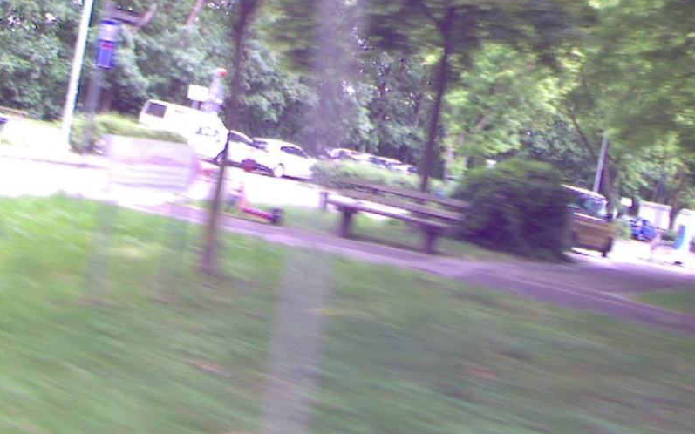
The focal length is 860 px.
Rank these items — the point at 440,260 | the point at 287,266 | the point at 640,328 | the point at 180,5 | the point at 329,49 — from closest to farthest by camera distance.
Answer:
the point at 640,328
the point at 287,266
the point at 440,260
the point at 329,49
the point at 180,5

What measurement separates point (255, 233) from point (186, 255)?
2625 millimetres

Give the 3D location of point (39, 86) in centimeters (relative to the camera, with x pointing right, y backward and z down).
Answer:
(-1263, -3473, -515)

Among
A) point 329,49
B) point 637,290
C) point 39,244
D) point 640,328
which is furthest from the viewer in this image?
point 329,49

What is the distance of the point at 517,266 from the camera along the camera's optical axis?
14.3m

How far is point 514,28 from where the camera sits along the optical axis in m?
14.7

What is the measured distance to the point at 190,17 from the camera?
39743 mm

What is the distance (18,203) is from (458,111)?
28480 mm

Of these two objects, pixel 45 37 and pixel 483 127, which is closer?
pixel 45 37

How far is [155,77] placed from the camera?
37.9 meters

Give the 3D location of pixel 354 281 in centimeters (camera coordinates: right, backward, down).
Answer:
(7, -898, 63)

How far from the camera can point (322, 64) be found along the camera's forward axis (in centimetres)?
1687

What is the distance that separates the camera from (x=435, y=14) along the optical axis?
59.7 ft

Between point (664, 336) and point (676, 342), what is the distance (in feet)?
0.74

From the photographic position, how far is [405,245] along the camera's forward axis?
45.9 ft

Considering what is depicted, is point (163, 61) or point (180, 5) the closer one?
point (163, 61)

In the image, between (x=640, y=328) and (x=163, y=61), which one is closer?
(x=640, y=328)

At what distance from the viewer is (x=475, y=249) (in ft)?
51.0

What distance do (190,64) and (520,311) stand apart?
101ft

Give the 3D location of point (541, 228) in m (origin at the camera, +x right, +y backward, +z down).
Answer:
(4.26, -19.13, 0.22)

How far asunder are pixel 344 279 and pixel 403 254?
379 cm

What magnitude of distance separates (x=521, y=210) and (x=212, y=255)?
1072 centimetres

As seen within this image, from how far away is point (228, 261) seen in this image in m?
9.44
